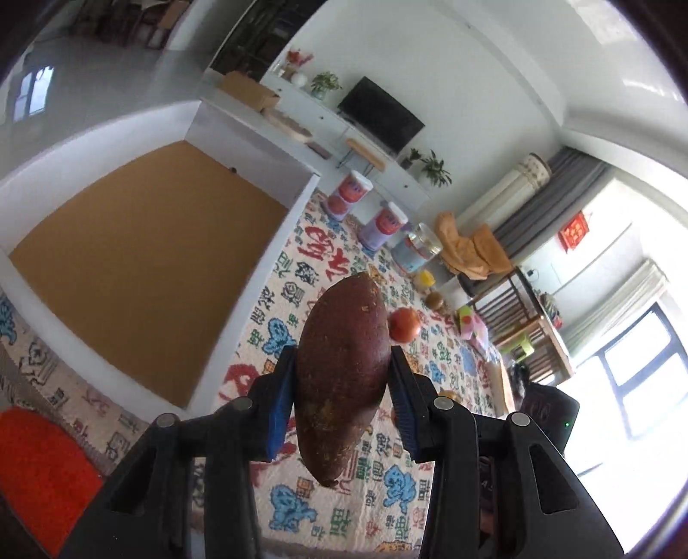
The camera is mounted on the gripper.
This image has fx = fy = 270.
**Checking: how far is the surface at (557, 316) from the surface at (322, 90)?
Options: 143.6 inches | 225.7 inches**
143.6 inches

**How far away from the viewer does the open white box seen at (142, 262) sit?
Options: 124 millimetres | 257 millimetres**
257 millimetres

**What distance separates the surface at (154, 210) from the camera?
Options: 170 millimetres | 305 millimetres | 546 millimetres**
305 millimetres

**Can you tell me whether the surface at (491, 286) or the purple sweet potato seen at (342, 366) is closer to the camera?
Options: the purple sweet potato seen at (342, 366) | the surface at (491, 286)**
the purple sweet potato seen at (342, 366)

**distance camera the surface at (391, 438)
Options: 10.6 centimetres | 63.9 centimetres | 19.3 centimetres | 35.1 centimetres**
35.1 centimetres

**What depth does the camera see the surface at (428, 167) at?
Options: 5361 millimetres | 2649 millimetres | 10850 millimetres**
2649 millimetres

